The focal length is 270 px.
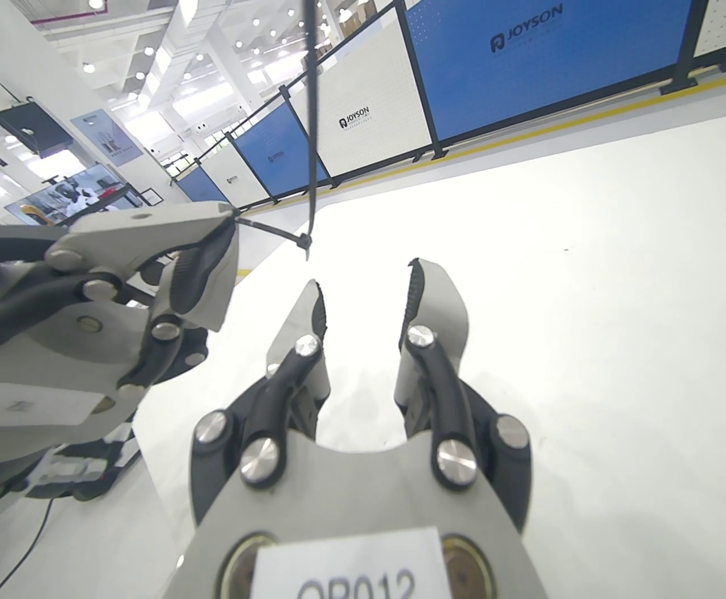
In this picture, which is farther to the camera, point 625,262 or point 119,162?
point 119,162

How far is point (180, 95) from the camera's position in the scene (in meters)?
5.070

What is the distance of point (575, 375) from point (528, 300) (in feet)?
0.236

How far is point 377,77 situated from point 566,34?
1.232m

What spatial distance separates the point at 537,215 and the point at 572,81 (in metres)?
2.096

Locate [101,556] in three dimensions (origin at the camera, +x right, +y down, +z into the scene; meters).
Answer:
(-1.107, 1.120, 1.024)

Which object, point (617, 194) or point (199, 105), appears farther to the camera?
point (199, 105)

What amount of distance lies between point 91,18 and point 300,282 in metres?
6.943

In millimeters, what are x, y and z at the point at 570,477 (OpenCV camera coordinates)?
(110, 103, 138)

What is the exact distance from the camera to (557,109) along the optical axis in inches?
68.28

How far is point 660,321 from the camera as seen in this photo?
171 millimetres

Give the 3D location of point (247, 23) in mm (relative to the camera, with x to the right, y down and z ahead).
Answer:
(-2281, -5029, 4810)

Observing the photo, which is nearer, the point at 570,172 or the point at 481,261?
the point at 481,261

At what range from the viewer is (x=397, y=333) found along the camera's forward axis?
10.29 inches

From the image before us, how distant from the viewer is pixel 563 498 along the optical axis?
0.133m

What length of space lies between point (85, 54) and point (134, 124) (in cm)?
111.4

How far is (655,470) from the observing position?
0.415 feet

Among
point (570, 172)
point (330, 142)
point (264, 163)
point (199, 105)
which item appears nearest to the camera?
point (570, 172)

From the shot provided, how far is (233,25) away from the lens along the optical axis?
4773 millimetres

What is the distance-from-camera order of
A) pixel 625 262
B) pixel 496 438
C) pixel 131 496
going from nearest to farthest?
pixel 496 438
pixel 625 262
pixel 131 496

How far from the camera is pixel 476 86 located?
5.996 feet

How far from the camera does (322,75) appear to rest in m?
2.203

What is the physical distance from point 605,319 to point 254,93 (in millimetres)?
6998
